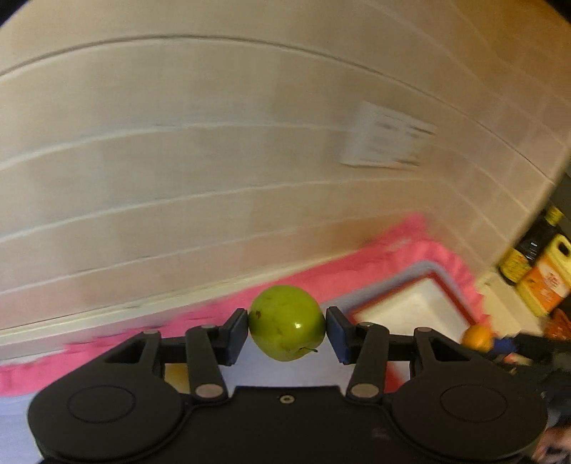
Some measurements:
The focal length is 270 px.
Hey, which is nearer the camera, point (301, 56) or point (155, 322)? Point (301, 56), it seems.
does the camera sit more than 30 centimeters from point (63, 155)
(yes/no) no
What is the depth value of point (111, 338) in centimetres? Its depth is about 28.4 centimeters.
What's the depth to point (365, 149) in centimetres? It's roughly 29.9 centimeters from the lens.
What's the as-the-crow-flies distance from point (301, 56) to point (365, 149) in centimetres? Approximately 15.0 centimeters.
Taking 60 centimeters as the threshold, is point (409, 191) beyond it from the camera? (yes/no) no
